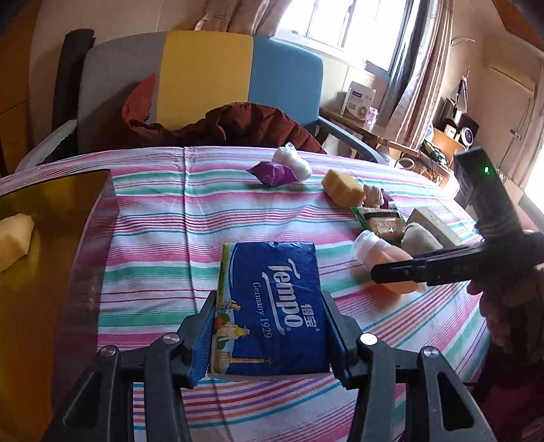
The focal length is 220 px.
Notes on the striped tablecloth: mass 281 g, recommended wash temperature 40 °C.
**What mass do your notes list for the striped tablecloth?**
The notes list its mass as 281 g.

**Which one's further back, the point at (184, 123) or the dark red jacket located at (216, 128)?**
the point at (184, 123)

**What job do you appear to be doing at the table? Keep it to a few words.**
Picking up table items

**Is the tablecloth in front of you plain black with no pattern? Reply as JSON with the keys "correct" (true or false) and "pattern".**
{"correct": false, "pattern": "multicoloured stripes"}

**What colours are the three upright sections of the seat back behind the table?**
They are grey, yellow and blue.

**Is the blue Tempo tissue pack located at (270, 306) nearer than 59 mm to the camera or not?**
nope

